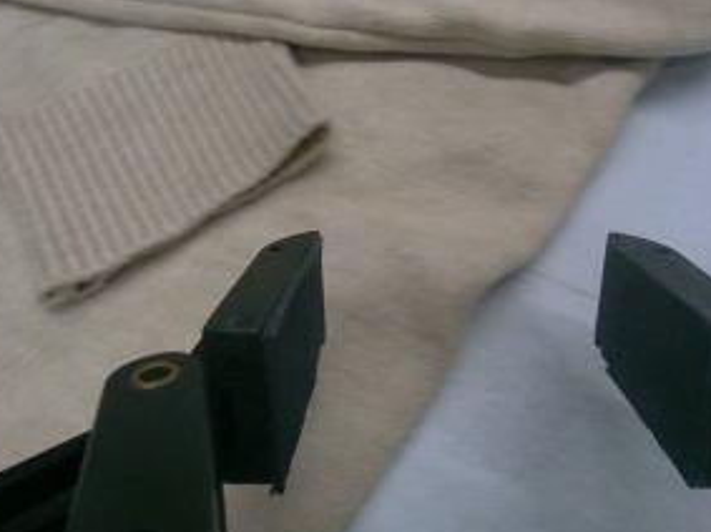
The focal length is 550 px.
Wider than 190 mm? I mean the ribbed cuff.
no
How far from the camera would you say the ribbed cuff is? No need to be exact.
It's 148 mm away.
